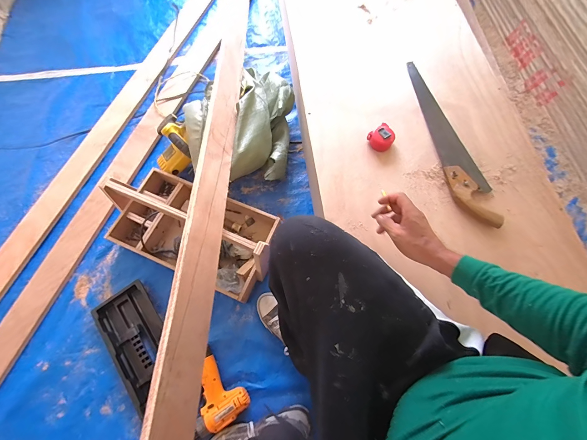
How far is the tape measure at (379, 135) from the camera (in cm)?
73.6
